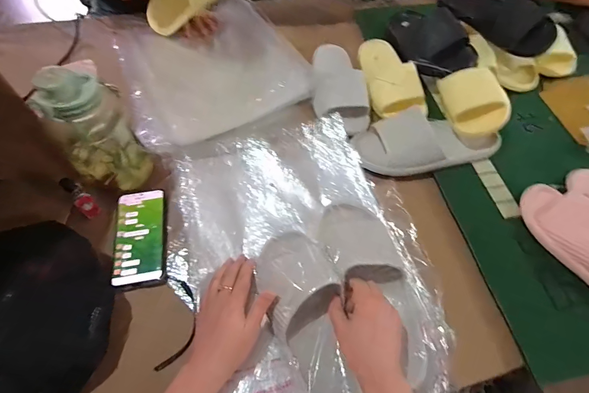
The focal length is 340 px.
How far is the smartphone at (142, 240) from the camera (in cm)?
53.3
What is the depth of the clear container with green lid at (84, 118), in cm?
50.6
